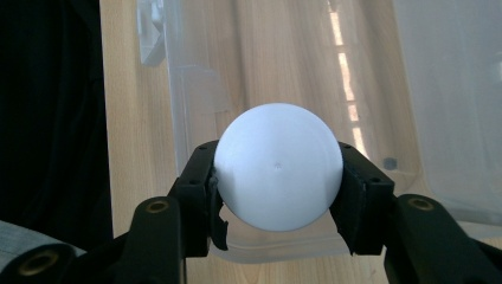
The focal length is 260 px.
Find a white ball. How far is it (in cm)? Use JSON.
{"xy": [278, 174], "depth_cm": 8.2}
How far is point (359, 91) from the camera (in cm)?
23.2
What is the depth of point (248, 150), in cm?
8.4
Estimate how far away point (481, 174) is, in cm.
22.3
